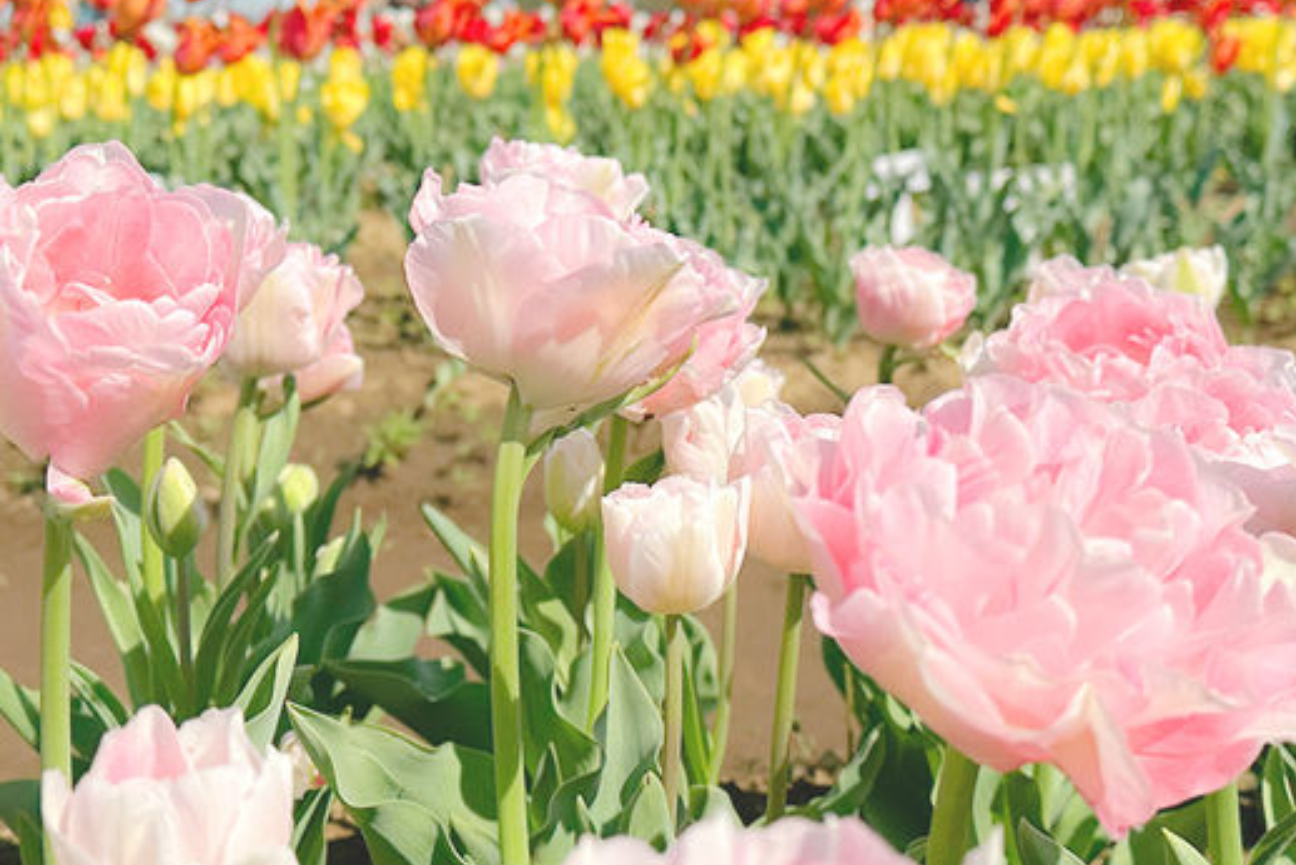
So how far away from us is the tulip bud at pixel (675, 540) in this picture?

0.869 metres.

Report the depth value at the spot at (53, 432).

0.768 metres.

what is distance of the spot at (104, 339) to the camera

0.757 metres.

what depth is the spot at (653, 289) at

0.786 metres.

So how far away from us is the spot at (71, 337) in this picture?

0.754 metres.

